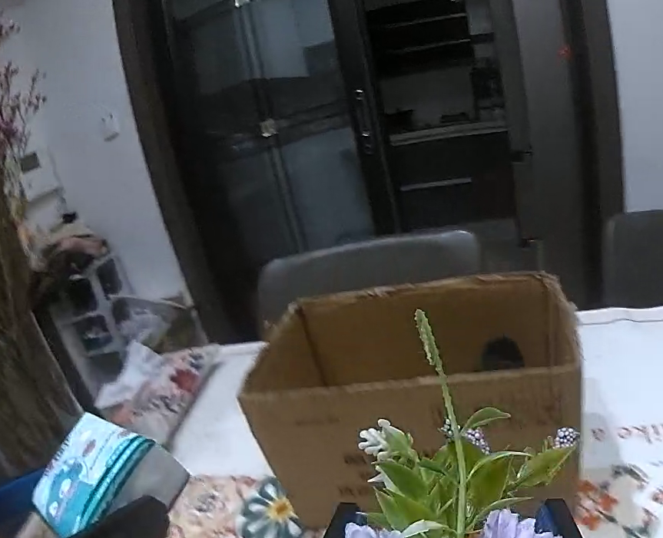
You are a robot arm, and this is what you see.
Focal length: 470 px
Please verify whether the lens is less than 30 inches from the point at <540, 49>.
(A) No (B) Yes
(A)
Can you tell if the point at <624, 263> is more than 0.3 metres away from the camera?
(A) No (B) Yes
(B)
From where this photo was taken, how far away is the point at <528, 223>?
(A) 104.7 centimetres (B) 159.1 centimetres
(B)
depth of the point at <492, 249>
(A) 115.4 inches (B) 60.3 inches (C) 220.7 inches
(A)
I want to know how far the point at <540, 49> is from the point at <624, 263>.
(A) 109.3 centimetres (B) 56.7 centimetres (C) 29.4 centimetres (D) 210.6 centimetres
(A)
